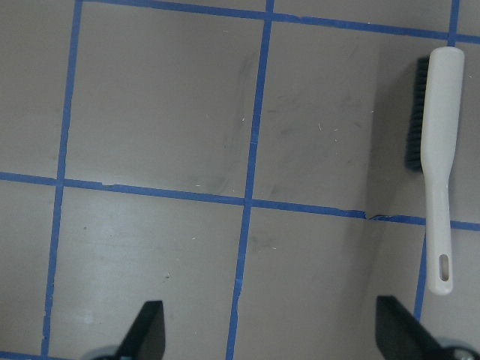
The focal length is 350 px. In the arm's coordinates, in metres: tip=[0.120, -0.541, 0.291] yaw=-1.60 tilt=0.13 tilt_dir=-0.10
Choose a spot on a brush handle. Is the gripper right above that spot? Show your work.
Brush handle: pixel (445, 64)
Going straight down, the gripper lands at: (251, 232)
Offset right in the image ≈ 0.222 m
Offset up in the image ≈ 0.193 m
Image right, in the arm's axes = (cos(yaw), sin(yaw)) = (cos(-1.60), sin(-1.60)) = (-0.029, -1.000)
Image up, in the arm's axes = (-sin(yaw), cos(yaw)) = (1.000, -0.029)
Move = offset right × image right + offset up × image up = 0.222 × (-0.029, -1.000) + 0.193 × (1.000, -0.029) = (0.187, -0.228) m
Goal = tip + move = (0.120, -0.541) + (0.187, -0.228) = (0.307, -0.769) m
Length of the move = √(0.187² + (-0.228)²) = 0.295 m
Lined up (within 0.02 m)? 0.295 ≥ 0.02, so no
